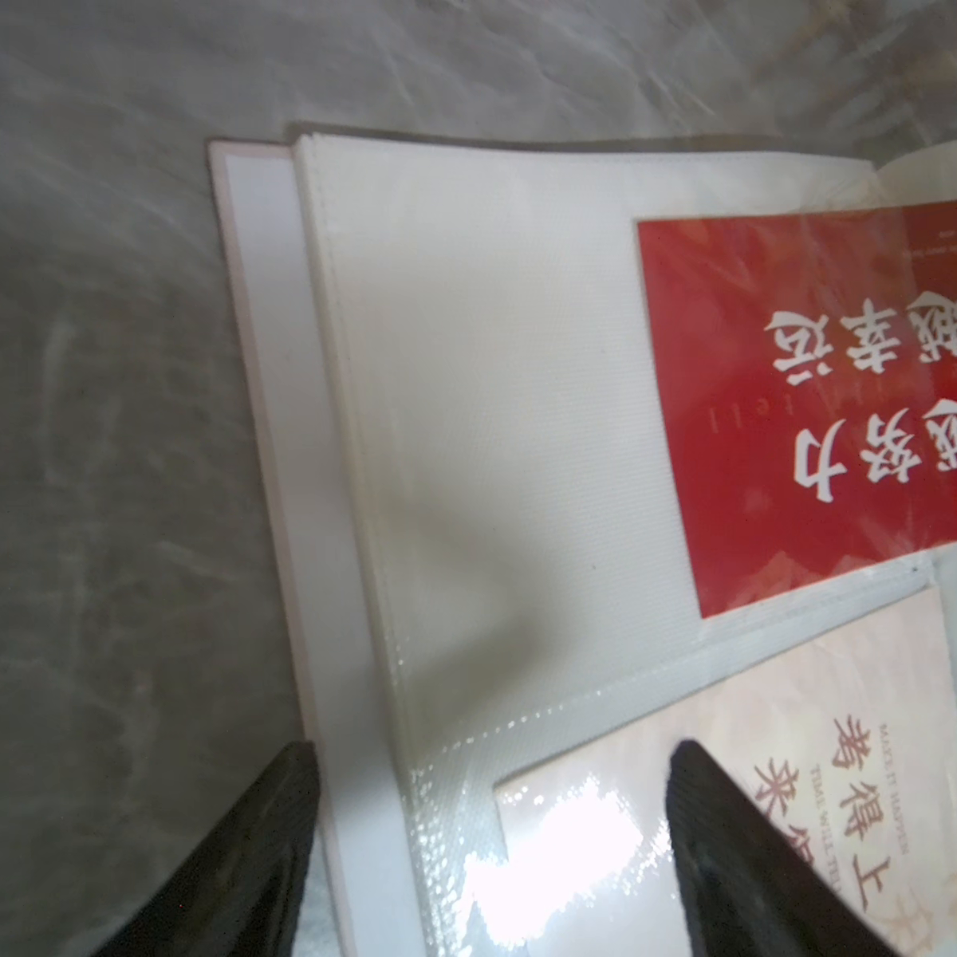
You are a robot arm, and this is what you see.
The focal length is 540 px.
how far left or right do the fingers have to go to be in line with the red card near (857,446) 4.0 inches to the right
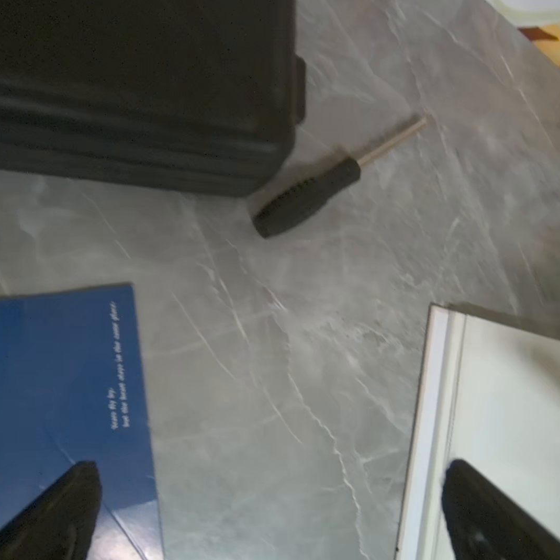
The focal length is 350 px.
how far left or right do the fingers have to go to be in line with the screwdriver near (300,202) 0.7 inches to the right
